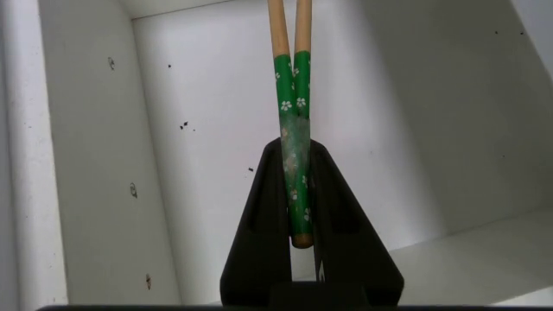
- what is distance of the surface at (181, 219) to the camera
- 0.251 metres
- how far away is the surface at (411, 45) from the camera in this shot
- 0.292 metres
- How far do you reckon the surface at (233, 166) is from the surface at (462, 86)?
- 0.246 metres
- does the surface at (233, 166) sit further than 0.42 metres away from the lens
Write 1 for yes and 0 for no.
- 0
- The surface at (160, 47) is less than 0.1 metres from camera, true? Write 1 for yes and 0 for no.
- 0
